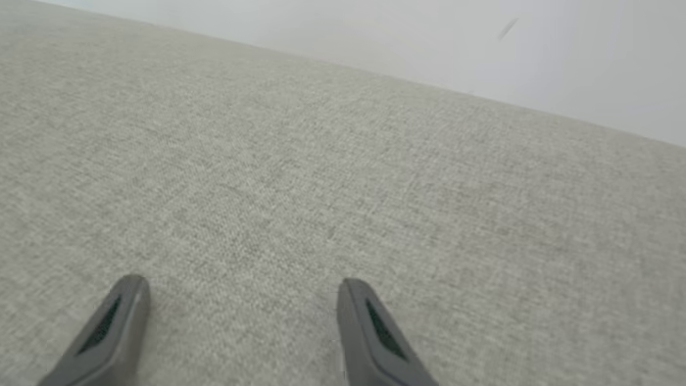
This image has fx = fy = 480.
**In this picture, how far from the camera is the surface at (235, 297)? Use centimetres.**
10.2 cm.

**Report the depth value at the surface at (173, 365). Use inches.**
3.3 in.

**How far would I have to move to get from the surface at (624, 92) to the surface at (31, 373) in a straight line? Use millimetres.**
456 mm.

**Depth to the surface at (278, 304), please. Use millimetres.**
102 mm.

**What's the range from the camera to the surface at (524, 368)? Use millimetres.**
101 mm.

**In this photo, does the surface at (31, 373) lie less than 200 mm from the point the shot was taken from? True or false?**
True.

